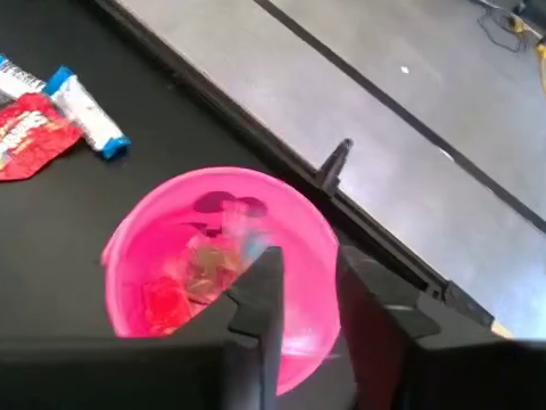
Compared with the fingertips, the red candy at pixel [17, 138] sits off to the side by 24 centimetres left.
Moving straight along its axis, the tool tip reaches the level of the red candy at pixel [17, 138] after 23 centimetres.
